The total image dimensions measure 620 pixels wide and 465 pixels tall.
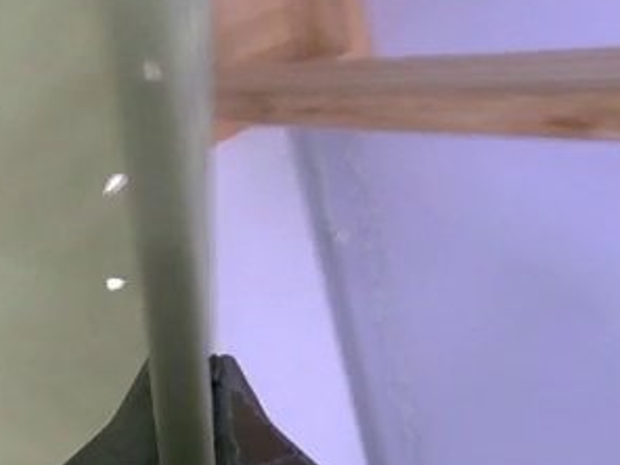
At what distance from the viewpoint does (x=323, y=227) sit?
0.571m

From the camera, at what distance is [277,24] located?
50.6 centimetres

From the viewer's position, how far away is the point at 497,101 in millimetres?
288

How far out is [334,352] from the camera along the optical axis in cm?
59.2

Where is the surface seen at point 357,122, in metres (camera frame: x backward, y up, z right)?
(-0.341, 0.044, 0.018)

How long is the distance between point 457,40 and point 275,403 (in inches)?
10.24

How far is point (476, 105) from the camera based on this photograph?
11.54 inches

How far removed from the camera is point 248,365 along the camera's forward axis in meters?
0.534

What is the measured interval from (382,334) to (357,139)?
145 mm

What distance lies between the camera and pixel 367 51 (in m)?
0.499

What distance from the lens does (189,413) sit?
4.26 inches

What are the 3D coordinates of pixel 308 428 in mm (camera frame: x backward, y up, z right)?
(-581, -140, -2)

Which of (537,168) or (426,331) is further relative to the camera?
(426,331)

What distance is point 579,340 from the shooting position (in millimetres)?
478

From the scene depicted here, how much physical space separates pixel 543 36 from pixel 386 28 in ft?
0.322

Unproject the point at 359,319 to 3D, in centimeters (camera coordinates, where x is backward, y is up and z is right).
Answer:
(-59.5, -6.3, 3.4)

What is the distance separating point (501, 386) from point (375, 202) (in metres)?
0.141

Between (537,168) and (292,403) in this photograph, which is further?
(292,403)

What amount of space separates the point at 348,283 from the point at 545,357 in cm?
14.6

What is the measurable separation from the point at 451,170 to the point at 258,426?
15.81 inches
